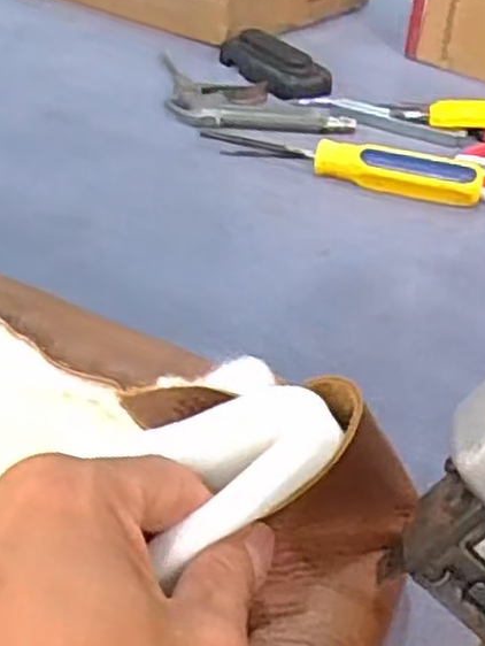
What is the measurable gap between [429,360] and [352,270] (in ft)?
0.274

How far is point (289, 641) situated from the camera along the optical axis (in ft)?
0.798

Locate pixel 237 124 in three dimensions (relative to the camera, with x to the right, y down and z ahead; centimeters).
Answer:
(-0.3, -14.7, 62.0)

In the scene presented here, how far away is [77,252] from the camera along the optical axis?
471 mm

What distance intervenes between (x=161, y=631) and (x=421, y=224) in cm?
40.2

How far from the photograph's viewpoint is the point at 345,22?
0.845m

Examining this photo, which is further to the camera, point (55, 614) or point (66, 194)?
point (66, 194)

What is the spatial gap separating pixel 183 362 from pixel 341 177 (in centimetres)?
26.2

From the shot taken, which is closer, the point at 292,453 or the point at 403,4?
the point at 292,453

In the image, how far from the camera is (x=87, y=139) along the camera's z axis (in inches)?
22.95

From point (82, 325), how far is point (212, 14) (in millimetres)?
448

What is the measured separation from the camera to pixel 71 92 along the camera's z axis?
25.28 inches

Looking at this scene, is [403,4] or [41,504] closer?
[41,504]

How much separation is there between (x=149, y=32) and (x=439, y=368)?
1.623 feet

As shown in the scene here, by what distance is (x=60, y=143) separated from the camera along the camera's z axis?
0.575 m

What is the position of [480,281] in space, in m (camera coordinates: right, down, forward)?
(0.143, -0.025, 0.489)

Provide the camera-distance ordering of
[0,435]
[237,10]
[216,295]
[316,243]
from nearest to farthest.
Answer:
[0,435]
[216,295]
[316,243]
[237,10]

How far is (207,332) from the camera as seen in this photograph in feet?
1.399

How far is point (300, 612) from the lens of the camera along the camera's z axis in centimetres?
25.0

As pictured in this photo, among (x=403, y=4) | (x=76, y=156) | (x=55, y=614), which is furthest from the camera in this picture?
(x=403, y=4)

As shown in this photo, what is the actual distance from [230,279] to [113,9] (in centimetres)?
46.3

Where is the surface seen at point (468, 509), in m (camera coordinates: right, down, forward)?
(0.061, 0.050, 0.222)

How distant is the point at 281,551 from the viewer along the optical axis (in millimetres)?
259
